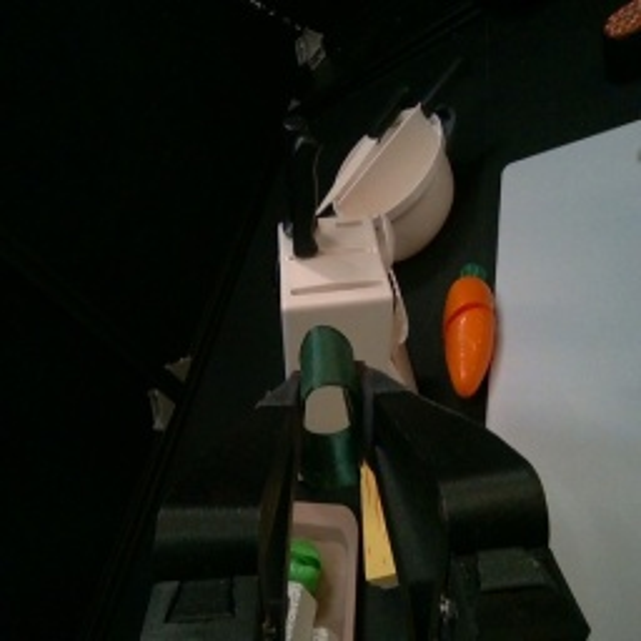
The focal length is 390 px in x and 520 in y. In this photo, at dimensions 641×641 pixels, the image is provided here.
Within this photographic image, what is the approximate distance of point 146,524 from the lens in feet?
1.47

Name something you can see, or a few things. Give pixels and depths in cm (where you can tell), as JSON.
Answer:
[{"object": "seaweed", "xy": [324, 381]}, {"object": "white bowl", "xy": [401, 176], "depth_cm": 35.1}, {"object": "orange carrot", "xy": [469, 331]}, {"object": "white carton", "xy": [339, 276]}]
